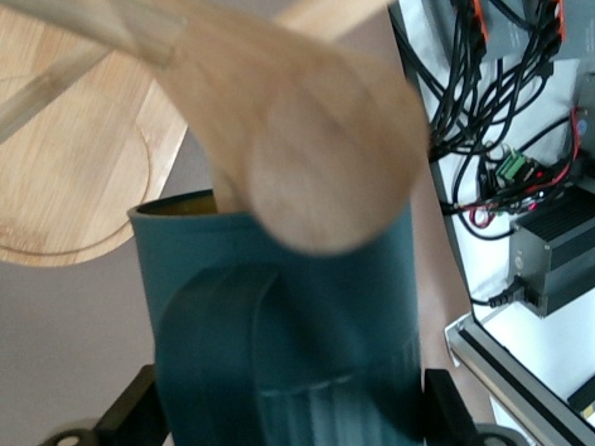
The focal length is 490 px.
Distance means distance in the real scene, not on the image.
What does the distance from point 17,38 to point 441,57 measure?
0.31 m

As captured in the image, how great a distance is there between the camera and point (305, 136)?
5.7 cm

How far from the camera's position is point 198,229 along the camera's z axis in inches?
4.09

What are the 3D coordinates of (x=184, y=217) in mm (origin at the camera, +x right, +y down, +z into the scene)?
(-24, -1, 105)

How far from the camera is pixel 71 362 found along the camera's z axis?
0.39m

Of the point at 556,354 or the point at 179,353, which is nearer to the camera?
the point at 179,353

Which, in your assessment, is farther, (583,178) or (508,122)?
(583,178)

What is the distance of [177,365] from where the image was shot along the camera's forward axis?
99mm

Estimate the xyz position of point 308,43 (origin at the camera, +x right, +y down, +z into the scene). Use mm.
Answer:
(1, -24, 65)

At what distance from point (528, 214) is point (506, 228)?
30 mm

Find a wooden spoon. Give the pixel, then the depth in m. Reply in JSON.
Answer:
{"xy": [324, 159], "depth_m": 0.058}

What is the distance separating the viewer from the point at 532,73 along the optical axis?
387 mm

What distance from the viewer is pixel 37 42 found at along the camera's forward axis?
0.912 ft

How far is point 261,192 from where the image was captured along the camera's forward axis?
0.06 meters

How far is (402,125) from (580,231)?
0.54 meters

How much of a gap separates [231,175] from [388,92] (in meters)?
0.02

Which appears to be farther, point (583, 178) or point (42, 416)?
point (583, 178)

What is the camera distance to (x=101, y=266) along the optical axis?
0.37 metres
